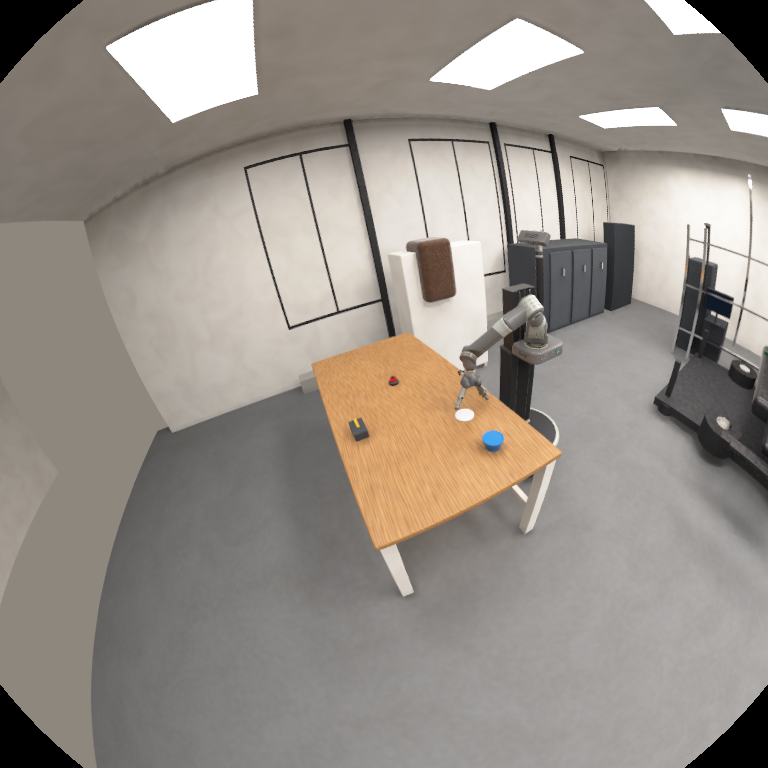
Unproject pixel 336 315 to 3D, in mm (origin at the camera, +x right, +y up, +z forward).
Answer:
(-591, 853, 3561)

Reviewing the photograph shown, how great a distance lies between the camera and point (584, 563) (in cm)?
124.5

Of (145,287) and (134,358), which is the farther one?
(134,358)

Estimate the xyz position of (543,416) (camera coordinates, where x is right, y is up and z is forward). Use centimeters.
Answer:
(125.3, -25.5, 206.8)

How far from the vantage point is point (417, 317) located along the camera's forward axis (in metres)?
2.776

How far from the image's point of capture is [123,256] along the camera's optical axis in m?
2.251

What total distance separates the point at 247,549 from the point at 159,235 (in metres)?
3.351

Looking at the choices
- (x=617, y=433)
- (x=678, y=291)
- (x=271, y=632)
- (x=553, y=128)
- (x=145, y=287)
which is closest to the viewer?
(x=271, y=632)

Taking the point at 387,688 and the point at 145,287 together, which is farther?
the point at 145,287

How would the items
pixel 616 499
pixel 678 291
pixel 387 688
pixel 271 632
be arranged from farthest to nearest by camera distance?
pixel 678 291, pixel 616 499, pixel 271 632, pixel 387 688

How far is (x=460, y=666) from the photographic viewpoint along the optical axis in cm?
96.4

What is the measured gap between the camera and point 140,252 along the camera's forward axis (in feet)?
7.653

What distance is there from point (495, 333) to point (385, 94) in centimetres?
271.5

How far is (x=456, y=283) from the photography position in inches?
108.09

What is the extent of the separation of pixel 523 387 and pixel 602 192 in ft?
18.765

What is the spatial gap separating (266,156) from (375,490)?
3.461 metres

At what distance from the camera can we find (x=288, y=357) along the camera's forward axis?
3587 millimetres

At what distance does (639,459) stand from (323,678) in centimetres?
268.3

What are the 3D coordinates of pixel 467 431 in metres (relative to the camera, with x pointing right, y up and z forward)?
(0.429, -0.244, 1.455)

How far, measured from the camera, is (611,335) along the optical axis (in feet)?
11.155

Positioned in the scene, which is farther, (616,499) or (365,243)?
(365,243)

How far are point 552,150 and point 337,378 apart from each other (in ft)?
16.839

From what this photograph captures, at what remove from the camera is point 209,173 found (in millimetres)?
2258
